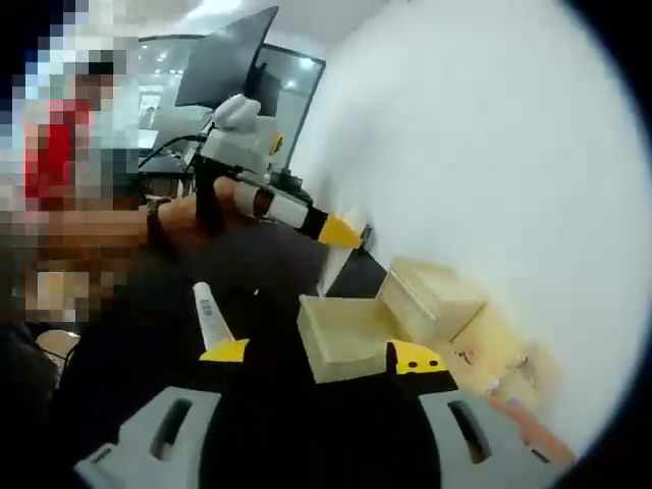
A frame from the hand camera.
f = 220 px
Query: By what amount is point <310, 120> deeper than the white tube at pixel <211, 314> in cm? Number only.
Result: 170.3
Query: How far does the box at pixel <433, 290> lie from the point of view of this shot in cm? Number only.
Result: 26.8
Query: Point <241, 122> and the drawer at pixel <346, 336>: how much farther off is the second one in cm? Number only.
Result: 11.8
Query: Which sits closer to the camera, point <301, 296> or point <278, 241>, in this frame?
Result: point <301, 296>
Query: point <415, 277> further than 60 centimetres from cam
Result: No.
